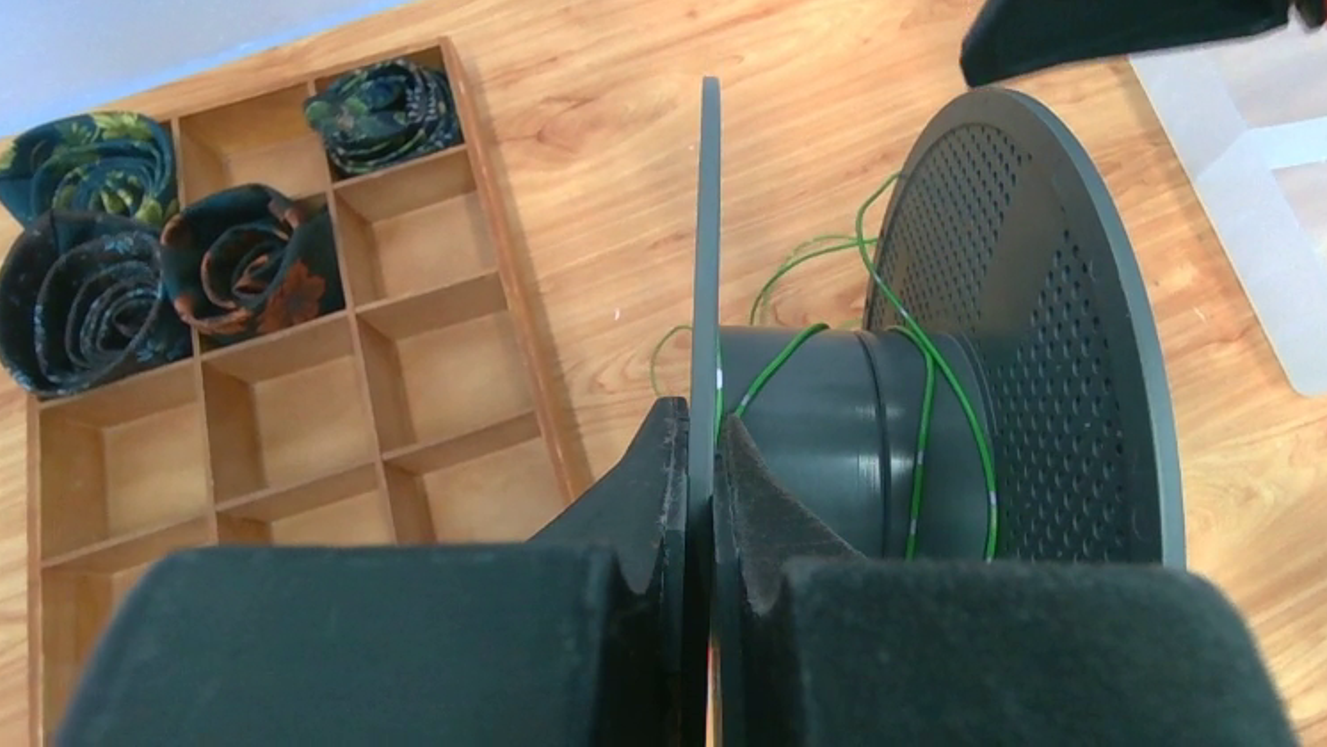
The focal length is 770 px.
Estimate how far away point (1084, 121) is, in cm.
50.5
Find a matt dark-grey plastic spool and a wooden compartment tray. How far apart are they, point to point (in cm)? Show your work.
Matt dark-grey plastic spool: at (831, 417), depth ~ 16.4 cm
Wooden compartment tray: at (374, 443), depth ~ 38.7 cm
Gap in the image plane ~ 19.8 cm
Depth gap = 38.7 - 16.4 = 22.3 cm
Straight-line distance = sqrt(gap in the image plane**2 + depth gap**2) = sqrt(19.8**2 + 22.3**2) = 29.8 cm
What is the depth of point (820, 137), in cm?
50.6
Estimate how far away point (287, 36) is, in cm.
54.7
